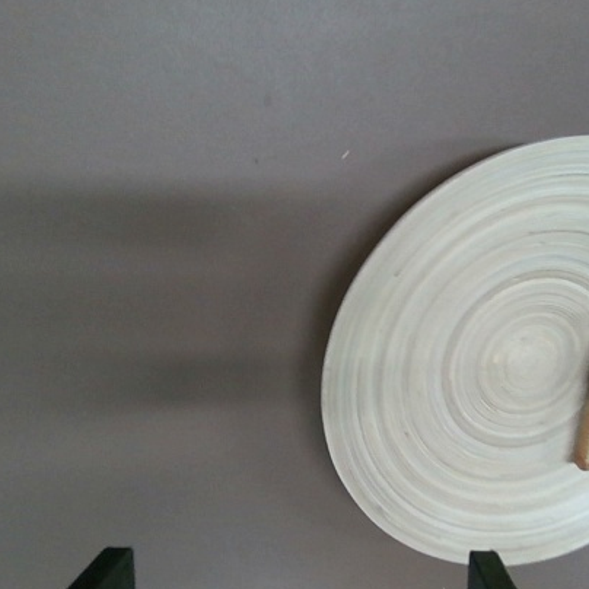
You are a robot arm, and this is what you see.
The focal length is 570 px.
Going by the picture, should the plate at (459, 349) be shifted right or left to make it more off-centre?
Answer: right
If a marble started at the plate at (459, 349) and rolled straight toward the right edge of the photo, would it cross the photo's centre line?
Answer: no
